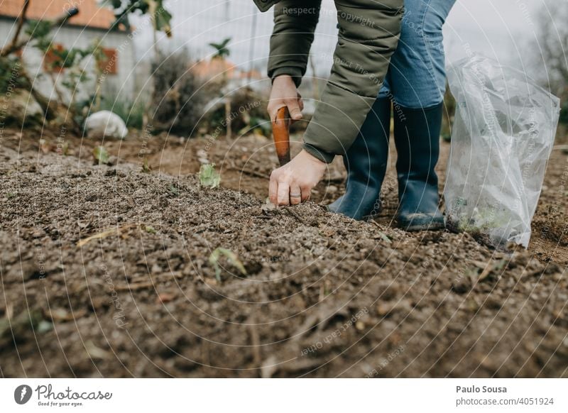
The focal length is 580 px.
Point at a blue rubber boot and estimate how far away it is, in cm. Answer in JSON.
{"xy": [418, 167], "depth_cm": 145.1}
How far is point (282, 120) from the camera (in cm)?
139.7
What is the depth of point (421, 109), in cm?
138.9
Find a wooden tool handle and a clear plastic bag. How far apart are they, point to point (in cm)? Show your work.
Wooden tool handle: pixel (282, 135), depth ≈ 141.2 cm
Clear plastic bag: pixel (496, 151), depth ≈ 130.8 cm
Offset in the image plane ≈ 48.6 cm
Depth offset = 141.2 - 130.8 = 10.4 cm
Total distance = √(offset in the image plane² + depth offset²) = √(48.6² + 10.4²) = 49.7 cm
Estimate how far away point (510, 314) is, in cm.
98.0
